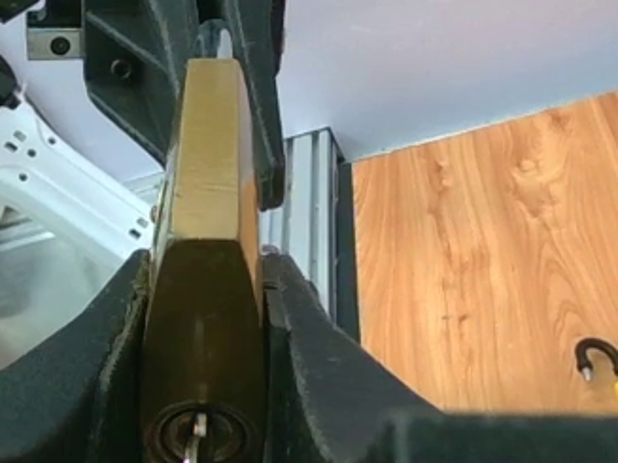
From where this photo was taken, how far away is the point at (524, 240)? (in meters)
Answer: 0.707 metres.
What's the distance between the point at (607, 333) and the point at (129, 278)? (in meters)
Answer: 0.562 metres.
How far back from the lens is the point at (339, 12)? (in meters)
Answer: 0.781 metres.
